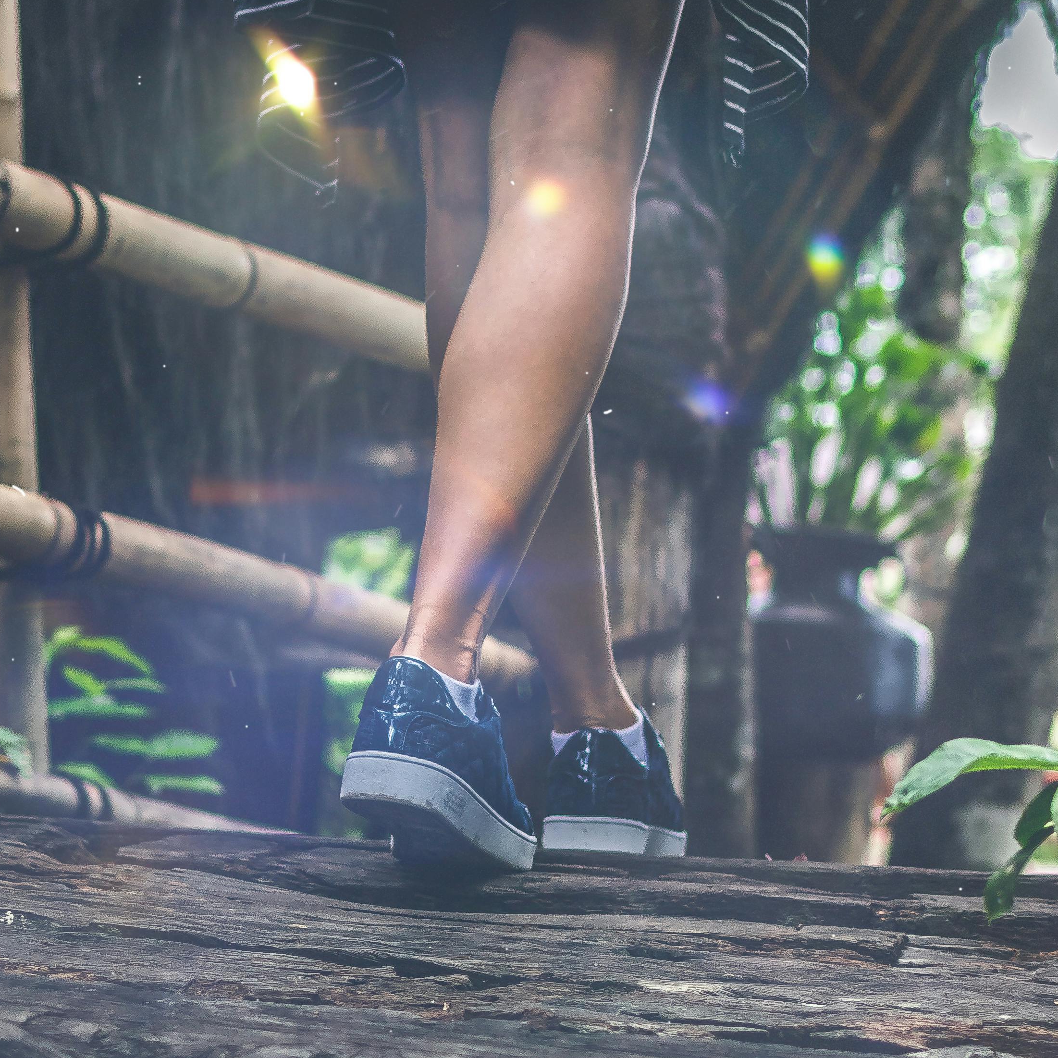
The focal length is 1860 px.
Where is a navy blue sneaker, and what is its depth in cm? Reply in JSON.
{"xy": [435, 775], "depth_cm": 97.7}
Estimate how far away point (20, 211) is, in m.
1.436
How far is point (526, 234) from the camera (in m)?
1.008
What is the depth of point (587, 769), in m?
1.181
